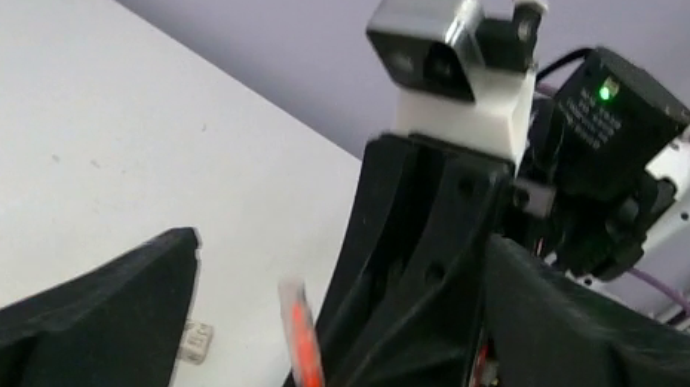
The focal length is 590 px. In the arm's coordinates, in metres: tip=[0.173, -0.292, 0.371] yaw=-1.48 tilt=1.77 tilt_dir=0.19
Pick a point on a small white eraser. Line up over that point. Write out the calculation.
Small white eraser: pixel (195, 340)
Where the gripper would land: below the picture
Gap right in the picture ≈ 0.000 m
Gap up in the picture ≈ 0.197 m
Picture right, in the arm's axes = (cos(yaw), sin(yaw)) = (cos(-1.48), sin(-1.48)) = (0.091, -0.996)
Picture up, in the arm's axes = (-sin(yaw), cos(yaw)) = (0.996, 0.091)
Move = gap right × picture right + gap up × picture up = 0.000 × (0.091, -0.996) + 0.197 × (0.996, 0.091) = (0.196, 0.018) m
New position = tip + move = (0.173, -0.292) + (0.196, 0.018) = (0.369, -0.274) m
Distance to move = √(0.196² + 0.018²) = 0.197 m
Lined up already (within 0.02 m)? 0.197 ≥ 0.02, so no
